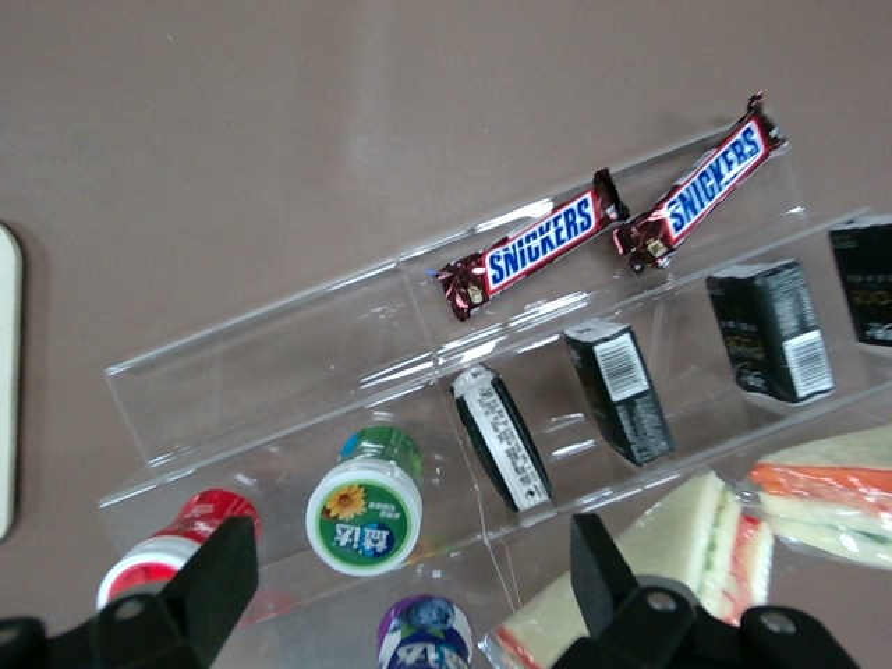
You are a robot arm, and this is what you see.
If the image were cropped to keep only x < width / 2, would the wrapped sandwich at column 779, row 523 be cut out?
yes
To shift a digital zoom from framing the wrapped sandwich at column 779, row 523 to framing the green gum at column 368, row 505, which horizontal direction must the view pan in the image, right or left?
left
